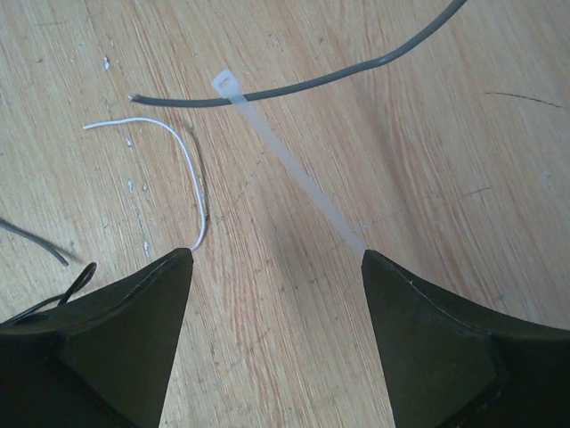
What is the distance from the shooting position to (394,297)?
0.11 meters

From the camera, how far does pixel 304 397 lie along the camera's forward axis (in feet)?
0.64

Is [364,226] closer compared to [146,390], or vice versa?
[146,390]

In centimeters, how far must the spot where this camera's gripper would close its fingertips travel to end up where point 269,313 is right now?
6.2

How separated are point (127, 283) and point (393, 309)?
0.266 feet

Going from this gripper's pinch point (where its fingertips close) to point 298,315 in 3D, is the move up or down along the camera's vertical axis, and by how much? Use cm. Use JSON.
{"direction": "down", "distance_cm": 3.8}

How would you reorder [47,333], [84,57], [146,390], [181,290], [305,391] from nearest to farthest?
[47,333]
[146,390]
[181,290]
[305,391]
[84,57]

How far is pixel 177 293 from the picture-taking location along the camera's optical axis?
13.0 cm

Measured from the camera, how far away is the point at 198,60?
0.21 m

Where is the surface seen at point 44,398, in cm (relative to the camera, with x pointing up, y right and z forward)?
(-3.3, -4.4, 6.2)

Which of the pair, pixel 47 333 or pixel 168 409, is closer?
pixel 47 333

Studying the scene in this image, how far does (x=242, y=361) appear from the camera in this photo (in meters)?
0.20

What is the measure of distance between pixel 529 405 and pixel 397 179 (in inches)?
6.22

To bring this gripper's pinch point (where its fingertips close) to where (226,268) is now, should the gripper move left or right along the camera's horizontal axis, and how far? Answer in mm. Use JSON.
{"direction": "left", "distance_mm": 29}

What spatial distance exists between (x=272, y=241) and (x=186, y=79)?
4.35 inches

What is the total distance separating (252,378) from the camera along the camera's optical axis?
196mm

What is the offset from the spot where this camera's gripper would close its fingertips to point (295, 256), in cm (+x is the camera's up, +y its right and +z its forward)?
(-0.5, 1.0, 5.1)

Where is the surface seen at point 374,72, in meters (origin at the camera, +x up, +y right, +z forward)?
(0.085, 0.052, 0.206)

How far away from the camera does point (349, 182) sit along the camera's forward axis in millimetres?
201

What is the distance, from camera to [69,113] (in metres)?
0.21

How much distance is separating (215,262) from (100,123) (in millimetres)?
109

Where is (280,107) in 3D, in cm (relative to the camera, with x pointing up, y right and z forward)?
(6.4, -0.4, 20.7)

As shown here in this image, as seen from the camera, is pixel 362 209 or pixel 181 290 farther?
pixel 362 209

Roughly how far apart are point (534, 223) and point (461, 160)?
0.05 metres

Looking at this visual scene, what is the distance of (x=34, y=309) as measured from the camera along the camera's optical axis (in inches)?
8.00

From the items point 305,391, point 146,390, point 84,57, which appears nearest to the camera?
point 146,390

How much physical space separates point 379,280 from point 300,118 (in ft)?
0.38
